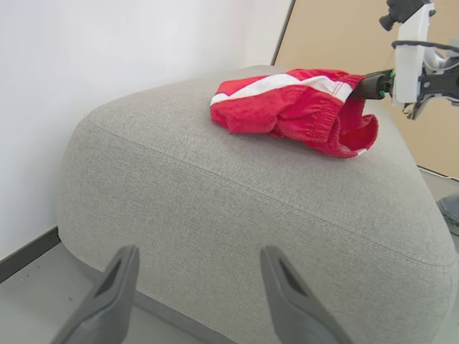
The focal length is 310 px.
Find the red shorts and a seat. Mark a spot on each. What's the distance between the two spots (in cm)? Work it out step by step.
Red shorts: at (293, 110), depth: about 37.1 cm
Seat: at (244, 202), depth: about 35.7 cm
Gap across the image: about 12.8 cm
Depth gap = 37.1 - 35.7 = 1.4 cm
Distance = sqrt(gap across the image^2 + depth gap^2) = sqrt(12.8^2 + 1.4^2) = 12.9 cm
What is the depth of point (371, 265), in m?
0.329
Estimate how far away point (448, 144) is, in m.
1.505
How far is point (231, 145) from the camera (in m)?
0.391
